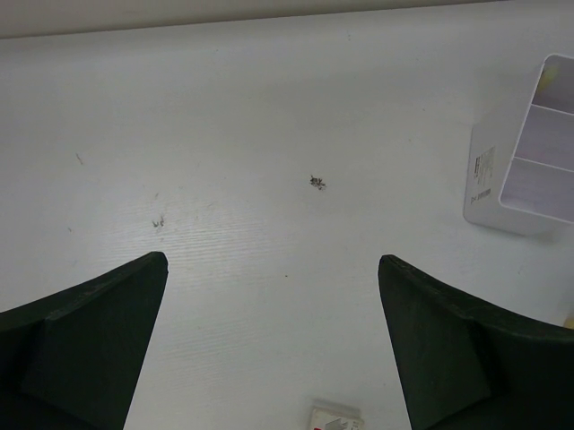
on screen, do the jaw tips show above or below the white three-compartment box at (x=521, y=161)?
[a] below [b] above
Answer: a
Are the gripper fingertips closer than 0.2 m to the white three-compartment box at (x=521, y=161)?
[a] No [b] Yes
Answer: a
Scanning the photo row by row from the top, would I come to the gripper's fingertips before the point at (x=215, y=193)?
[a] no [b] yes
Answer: a
